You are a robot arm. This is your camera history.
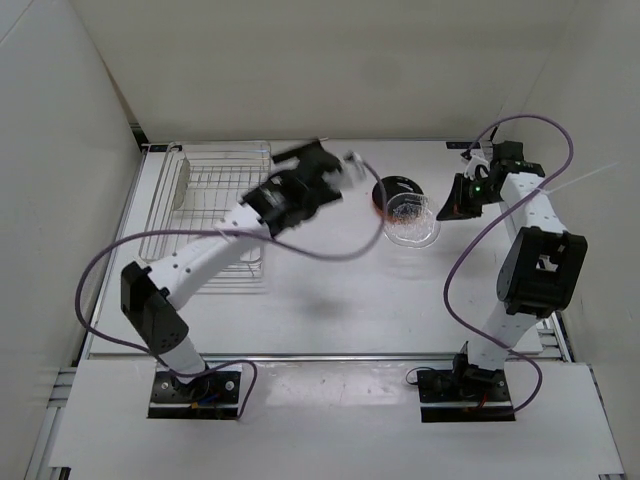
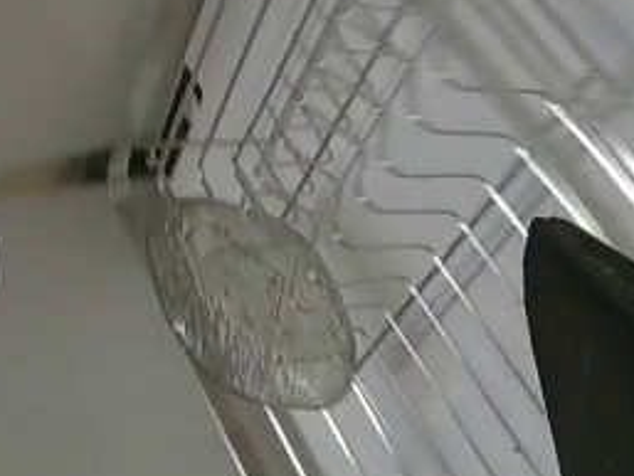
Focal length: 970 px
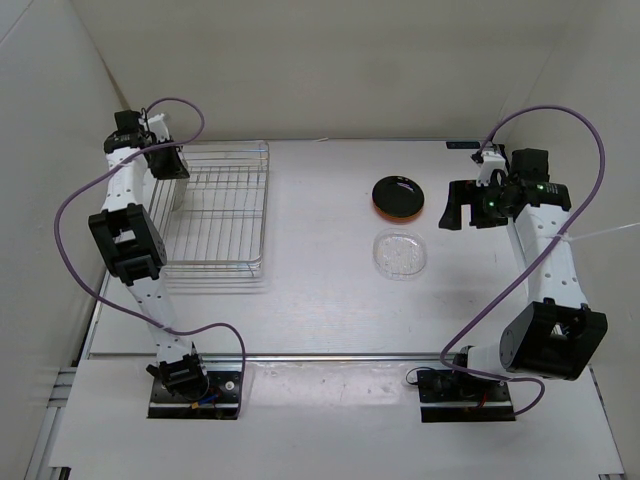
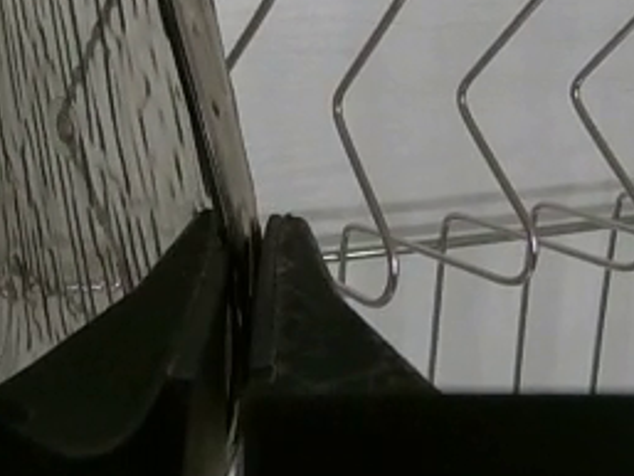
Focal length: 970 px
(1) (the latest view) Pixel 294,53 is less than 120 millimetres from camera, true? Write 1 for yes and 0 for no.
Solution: 0
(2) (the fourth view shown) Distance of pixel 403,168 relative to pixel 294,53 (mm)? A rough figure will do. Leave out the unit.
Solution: 52
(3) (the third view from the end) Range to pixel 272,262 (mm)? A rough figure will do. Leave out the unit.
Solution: 699
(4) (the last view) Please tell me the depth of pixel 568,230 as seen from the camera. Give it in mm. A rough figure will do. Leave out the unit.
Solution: 328
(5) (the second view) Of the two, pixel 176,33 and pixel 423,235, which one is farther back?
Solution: pixel 176,33
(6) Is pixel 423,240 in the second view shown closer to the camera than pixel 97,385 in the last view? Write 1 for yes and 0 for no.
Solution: 0
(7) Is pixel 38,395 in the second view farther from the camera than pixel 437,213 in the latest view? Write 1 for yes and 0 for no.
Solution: 1
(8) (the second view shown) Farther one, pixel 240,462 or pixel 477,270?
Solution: pixel 240,462
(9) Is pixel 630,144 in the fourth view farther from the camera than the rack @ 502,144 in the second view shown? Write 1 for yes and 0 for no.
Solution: 0
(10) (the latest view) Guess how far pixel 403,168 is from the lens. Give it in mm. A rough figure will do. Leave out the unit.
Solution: 298
